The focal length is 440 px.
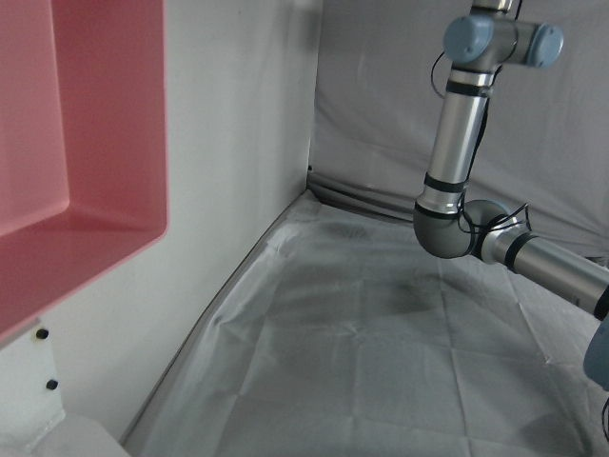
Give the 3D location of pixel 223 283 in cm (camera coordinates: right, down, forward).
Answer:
(-16.5, 10.9, 87.5)

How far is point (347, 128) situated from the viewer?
137.4 centimetres

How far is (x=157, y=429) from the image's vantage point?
61.6cm

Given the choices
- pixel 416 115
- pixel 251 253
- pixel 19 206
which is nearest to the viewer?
pixel 19 206

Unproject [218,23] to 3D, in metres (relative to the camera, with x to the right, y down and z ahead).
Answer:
(-0.131, -0.307, 0.657)

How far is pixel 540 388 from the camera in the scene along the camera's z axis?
0.802 m

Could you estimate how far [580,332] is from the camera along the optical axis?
3.208 feet

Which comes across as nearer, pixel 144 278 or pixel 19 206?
pixel 19 206

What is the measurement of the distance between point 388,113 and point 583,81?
0.513 m

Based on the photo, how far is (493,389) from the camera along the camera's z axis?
78.3cm

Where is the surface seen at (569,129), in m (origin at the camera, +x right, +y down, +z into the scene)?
(0.720, -0.272, 1.196)

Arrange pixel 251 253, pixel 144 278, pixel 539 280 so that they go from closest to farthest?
pixel 144 278
pixel 539 280
pixel 251 253

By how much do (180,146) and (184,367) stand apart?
0.352 m

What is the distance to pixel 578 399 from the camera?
79.1cm

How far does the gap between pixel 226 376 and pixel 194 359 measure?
61 millimetres

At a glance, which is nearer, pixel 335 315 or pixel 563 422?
pixel 563 422

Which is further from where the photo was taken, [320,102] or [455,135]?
[320,102]

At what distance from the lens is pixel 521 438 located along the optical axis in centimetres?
69.7

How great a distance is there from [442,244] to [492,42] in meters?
0.388

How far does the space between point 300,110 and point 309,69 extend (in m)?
0.130

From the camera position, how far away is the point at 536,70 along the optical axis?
1174 millimetres

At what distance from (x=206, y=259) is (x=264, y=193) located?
0.303 m

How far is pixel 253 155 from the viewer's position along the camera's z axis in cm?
91.5
